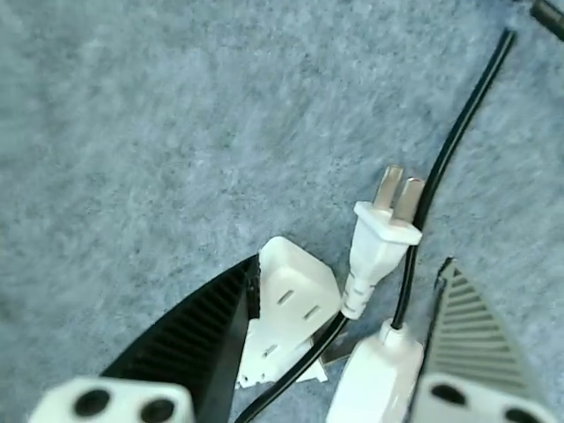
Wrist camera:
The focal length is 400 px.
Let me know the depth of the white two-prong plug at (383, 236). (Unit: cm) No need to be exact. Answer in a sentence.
Relative to the camera, the white two-prong plug at (383, 236) sits at a depth of 13 centimetres.
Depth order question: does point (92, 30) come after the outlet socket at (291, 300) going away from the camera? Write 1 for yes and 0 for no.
0
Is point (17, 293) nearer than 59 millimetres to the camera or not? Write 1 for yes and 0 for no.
0
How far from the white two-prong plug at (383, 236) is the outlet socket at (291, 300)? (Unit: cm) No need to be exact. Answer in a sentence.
Measured in 3D, the distance from the outlet socket at (291, 300) to the white two-prong plug at (383, 236) is 4 centimetres.
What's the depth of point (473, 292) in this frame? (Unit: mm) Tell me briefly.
Along the camera's viewing axis, point (473, 292) is 106 millimetres out.
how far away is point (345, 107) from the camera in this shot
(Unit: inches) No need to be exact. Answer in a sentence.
The estimated depth of point (345, 107) from the camera is 5 inches.
